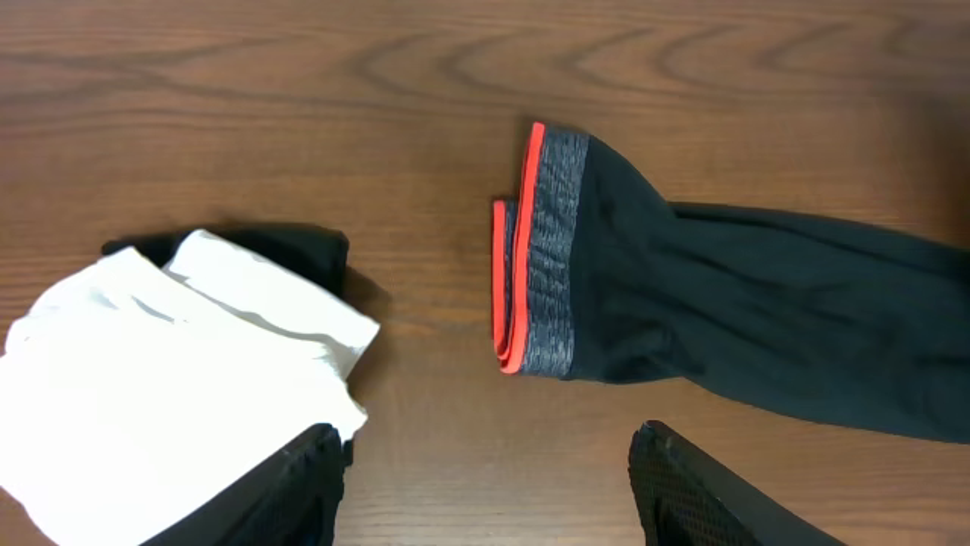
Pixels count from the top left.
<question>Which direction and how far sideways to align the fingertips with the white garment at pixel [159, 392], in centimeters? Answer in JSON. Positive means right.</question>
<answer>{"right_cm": -20.5}</answer>
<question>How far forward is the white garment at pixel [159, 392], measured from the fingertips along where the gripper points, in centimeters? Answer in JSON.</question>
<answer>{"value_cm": 16.9}</answer>
